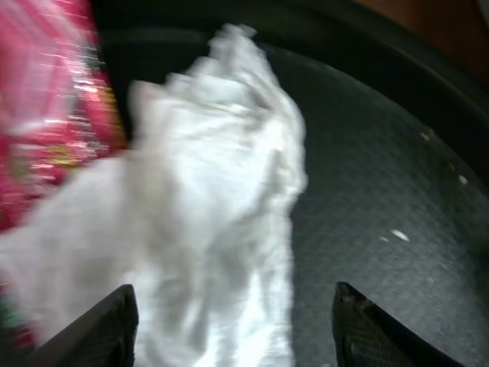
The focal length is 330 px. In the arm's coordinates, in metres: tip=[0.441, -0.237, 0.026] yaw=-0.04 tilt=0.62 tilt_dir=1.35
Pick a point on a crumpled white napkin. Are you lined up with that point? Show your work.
Crumpled white napkin: at (207, 205)
Spot straight below the gripper: (225, 289)
Error right in the picture ≈ -0.008 m
Error up in the picture ≈ 0.030 m
Picture right, in the arm's axes = (cos(yaw), sin(yaw)) = (cos(-0.04), sin(-0.04)) = (0.999, -0.040)
Picture up, in the arm's axes = (-sin(yaw), cos(yaw)) = (0.040, 0.999)
Move = error right × picture right + error up × picture up = -0.008 × (0.999, -0.040) + 0.030 × (0.040, 0.999) = (-0.007, 0.030) m
Goal = tip + move = (0.441, -0.237) + (-0.007, 0.030) = (0.434, -0.207) m
Length of the move = √((-0.007)² + 0.030²) = 0.031 m
Lined up (within 0.02 m)? 0.031 ≥ 0.02, so no
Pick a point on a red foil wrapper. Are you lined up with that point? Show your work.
Red foil wrapper: at (13, 122)
Spot straight below the gripper: (225, 289)
Error right in the picture ≈ -0.069 m
Error up in the picture ≈ 0.052 m
Picture right, in the arm's axes = (cos(yaw), sin(yaw)) = (cos(-0.04), sin(-0.04)) = (0.999, -0.040)
Picture up, in the arm's axes = (-sin(yaw), cos(yaw)) = (0.040, 0.999)
Move = error right × picture right + error up × picture up = -0.069 × (0.999, -0.040) + 0.052 × (0.040, 0.999) = (-0.067, 0.055) m
Goal = tip + move = (0.441, -0.237) + (-0.067, 0.055) = (0.374, -0.182) m
Length of the move = √((-0.067)² + 0.055²) = 0.087 m
Lined up (within 0.02 m)? 0.087 ≥ 0.02, so no
